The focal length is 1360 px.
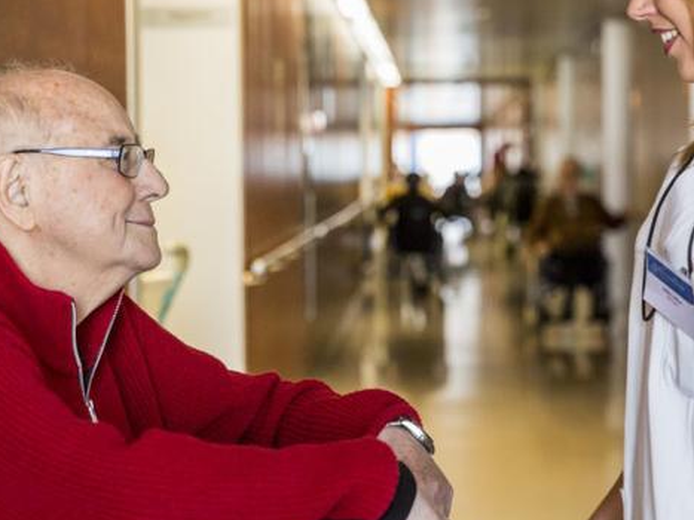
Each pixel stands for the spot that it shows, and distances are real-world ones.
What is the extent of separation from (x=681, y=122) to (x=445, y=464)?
6.28 m

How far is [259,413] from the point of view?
1971mm

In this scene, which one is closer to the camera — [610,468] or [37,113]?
[37,113]

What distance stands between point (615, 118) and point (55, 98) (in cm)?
1449

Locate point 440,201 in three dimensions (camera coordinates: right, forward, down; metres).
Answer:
(1.29, 18.71, -0.81)

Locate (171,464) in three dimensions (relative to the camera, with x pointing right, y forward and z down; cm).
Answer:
(-18, 137, 21)

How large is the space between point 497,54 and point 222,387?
22.9 m

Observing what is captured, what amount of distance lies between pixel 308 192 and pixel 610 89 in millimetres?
6210

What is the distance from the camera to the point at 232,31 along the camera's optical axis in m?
6.58

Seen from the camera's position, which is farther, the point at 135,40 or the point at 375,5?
the point at 375,5

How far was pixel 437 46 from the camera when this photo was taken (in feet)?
73.9

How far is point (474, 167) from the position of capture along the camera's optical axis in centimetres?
4211

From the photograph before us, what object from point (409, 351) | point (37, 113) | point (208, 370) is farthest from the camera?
point (409, 351)

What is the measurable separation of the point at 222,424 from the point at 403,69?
26.2 m

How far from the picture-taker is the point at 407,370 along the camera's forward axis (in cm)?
954

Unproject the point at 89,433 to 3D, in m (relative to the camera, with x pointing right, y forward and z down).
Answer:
(-0.26, 1.36, 0.17)

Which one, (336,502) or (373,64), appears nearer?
(336,502)

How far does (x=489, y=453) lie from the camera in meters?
6.75

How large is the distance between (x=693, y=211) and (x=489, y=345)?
30.9 feet

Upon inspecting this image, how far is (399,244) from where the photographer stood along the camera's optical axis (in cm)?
1596

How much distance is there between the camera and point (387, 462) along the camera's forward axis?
1487 mm

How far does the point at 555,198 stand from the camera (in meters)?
11.7

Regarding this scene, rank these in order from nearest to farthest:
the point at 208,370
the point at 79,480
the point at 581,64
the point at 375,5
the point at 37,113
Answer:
the point at 79,480 < the point at 37,113 < the point at 208,370 < the point at 375,5 < the point at 581,64
